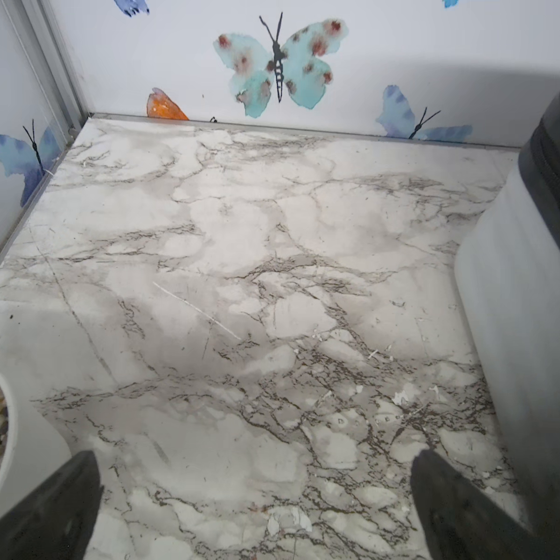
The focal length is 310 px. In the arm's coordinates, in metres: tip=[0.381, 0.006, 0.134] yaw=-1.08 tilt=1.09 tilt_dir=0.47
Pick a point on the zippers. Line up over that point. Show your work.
Zippers: at (546, 166)
Going straight down, the gripper lands at: (240, 493)
Offset right in the image ≈ 0.169 m
Offset up in the image ≈ 0.140 m
Image right, in the arm's axes = (cos(yaw), sin(yaw)) = (cos(-1.08), sin(-1.08)) = (0.471, -0.882)
Image up, in the arm's axes = (-sin(yaw), cos(yaw)) = (0.882, 0.471)
Move = offset right * image right + offset up * image up = 0.169 * (0.471, -0.882) + 0.140 * (0.882, 0.471) = (0.203, -0.083) m
New position = tip + move = (0.381, 0.006) + (0.203, -0.083) = (0.584, -0.077) m
Distance to move = sqrt(0.203^2 + (-0.083)^2) = 0.219 m
Lined up already (within 0.02 m)? 0.219 >= 0.02, so no
